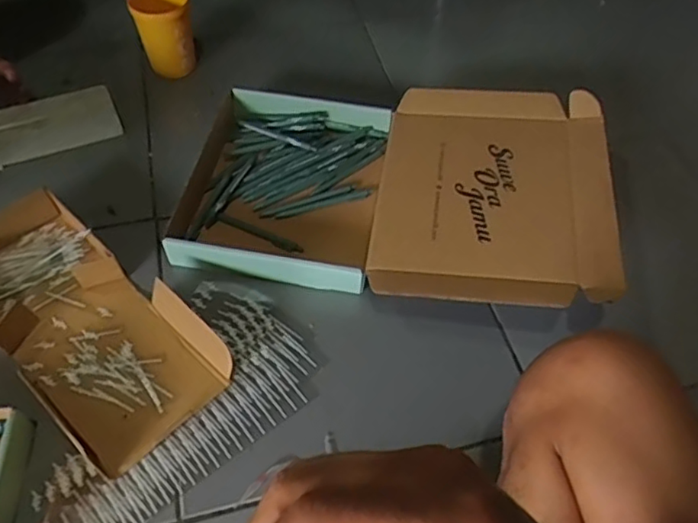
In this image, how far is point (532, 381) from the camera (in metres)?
0.473

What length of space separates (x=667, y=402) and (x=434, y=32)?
1.039 m

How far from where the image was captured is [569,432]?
0.430 m

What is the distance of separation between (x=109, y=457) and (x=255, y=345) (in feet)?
0.632

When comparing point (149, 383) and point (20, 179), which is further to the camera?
point (20, 179)

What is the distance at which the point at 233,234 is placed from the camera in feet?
2.633

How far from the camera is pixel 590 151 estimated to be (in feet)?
2.471

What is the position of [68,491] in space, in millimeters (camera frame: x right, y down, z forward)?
(-282, 231, 608)

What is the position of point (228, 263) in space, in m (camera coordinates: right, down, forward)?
(-0.151, 0.002, 0.751)

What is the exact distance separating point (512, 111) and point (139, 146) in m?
0.552

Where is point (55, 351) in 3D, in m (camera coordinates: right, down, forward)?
(-0.336, 0.103, 0.693)

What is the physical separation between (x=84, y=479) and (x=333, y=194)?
0.454 metres

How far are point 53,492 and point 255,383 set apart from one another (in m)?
0.223

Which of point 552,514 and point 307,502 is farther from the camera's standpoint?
point 552,514

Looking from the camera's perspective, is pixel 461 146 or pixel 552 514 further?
pixel 461 146

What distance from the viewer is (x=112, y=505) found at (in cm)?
60.3

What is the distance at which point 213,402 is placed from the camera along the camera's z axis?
26.33 inches

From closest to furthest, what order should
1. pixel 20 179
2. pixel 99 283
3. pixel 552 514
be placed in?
pixel 552 514 → pixel 99 283 → pixel 20 179

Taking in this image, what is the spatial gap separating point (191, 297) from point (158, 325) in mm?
55

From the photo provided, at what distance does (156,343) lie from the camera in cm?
70.3

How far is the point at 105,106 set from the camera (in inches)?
35.00

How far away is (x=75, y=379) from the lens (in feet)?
2.216

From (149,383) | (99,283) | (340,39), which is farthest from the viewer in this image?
(340,39)
